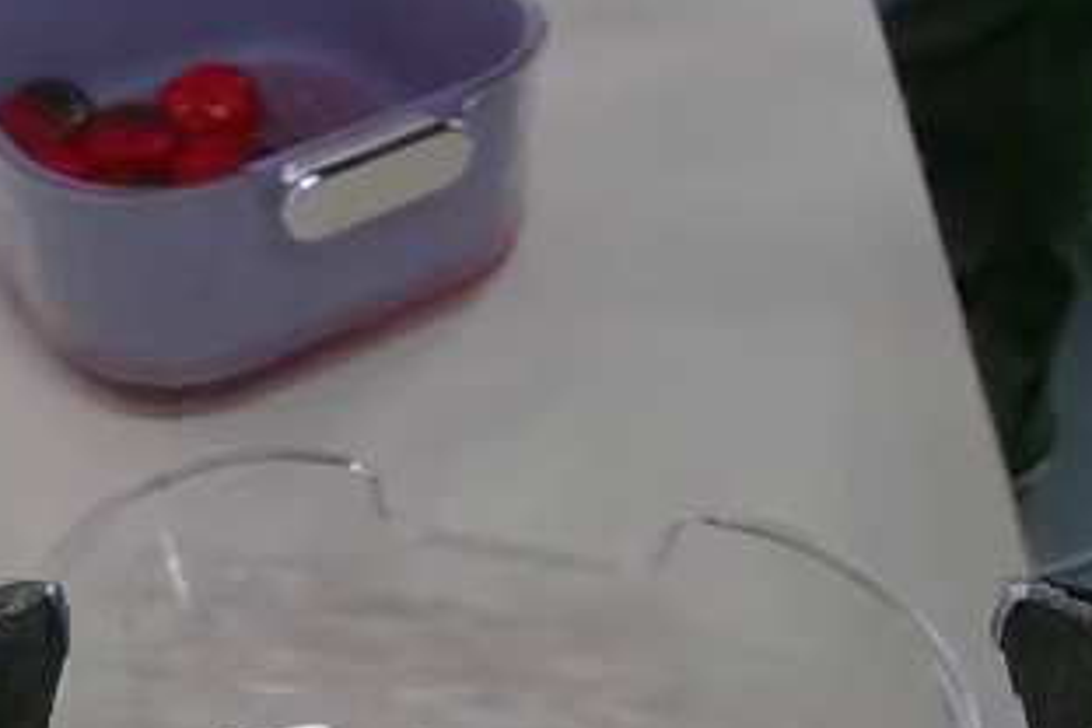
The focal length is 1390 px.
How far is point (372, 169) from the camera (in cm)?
32.8
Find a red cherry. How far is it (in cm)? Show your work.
Location: (215, 96)
Edges: (159, 99), (257, 99)
Apparent span = 257 - 159 = 98 px
Real span: about 2.9 cm
Depth = focal length * real span / apparent span = 1390 * 2.9 / 98 = 41.1 cm
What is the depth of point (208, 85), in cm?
41.2
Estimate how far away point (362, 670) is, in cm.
30.2
